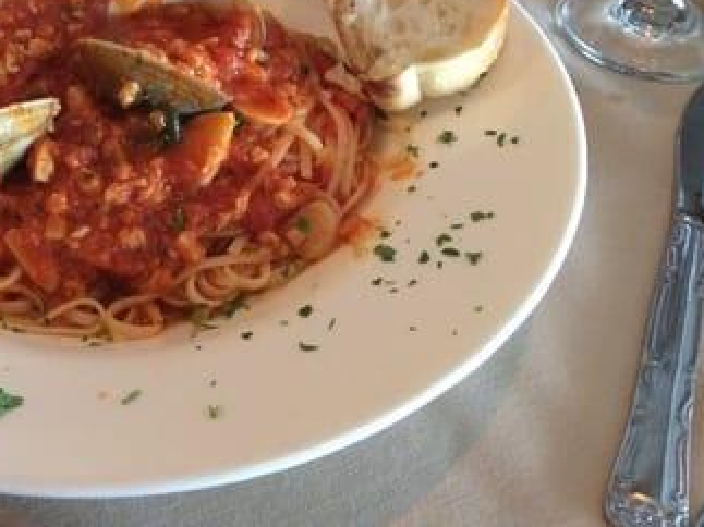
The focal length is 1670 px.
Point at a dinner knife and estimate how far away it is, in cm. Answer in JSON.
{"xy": [670, 340], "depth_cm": 54.4}
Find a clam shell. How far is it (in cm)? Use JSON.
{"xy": [142, 79], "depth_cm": 60.3}
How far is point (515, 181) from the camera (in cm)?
55.4
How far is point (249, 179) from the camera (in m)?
0.610
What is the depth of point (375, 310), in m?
0.524
